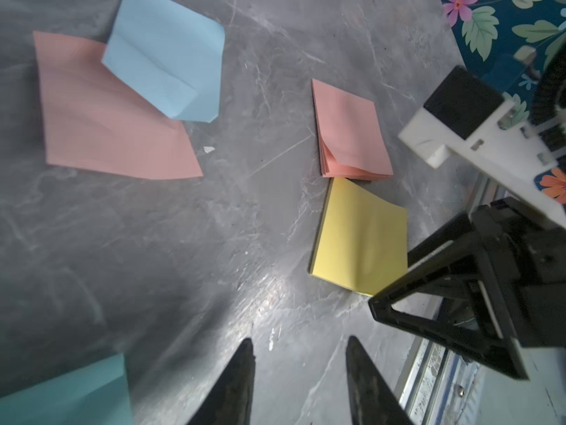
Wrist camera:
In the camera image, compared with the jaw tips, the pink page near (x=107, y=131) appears higher.
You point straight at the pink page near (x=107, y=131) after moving 9.2cm to the left and 7.0cm up.
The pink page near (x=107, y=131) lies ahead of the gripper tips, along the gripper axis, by 5.3cm.
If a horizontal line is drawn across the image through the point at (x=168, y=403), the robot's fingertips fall above it.
